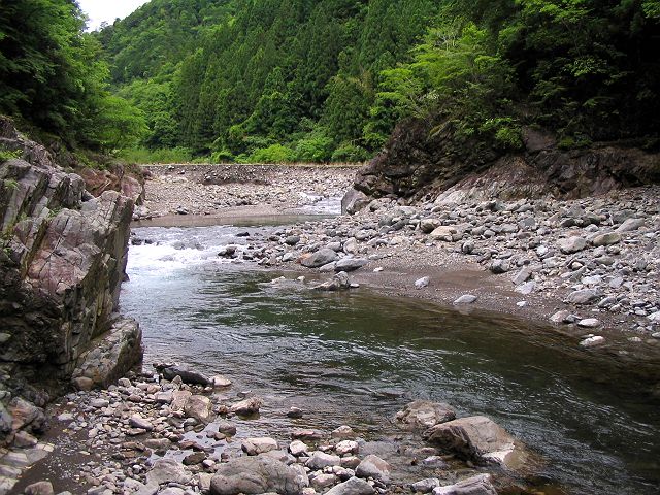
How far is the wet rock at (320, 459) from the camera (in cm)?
582.0
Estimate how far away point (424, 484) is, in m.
5.41
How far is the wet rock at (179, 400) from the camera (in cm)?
728.9
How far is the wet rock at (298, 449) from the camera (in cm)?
614.5
